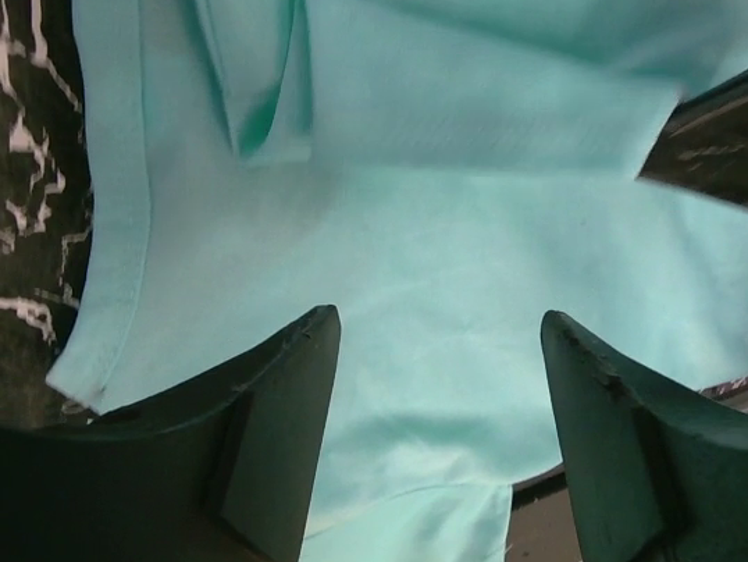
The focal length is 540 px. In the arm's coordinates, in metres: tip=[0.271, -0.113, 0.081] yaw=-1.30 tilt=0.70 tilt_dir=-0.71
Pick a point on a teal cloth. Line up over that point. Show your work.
Teal cloth: pixel (396, 54)
Where the gripper would land: (332, 224)
Offset right in the picture ≈ 0.021 m
Offset up in the picture ≈ 0.061 m
Picture right, in the arm's axes = (cos(yaw), sin(yaw)) = (cos(-1.30), sin(-1.30)) = (0.267, -0.964)
Picture up, in the arm's axes = (-sin(yaw), cos(yaw)) = (0.964, 0.267)
Move = offset right × picture right + offset up × picture up = 0.021 × (0.267, -0.964) + 0.061 × (0.964, 0.267) = (0.064, -0.004) m
Target = tip + move = (0.271, -0.113) + (0.064, -0.004) = (0.335, -0.117) m
Length of the move = √(0.064² + (-0.004)²) = 0.064 m
Lined up to begin with (within 0.02 m)? 0.064 ≥ 0.02, so no
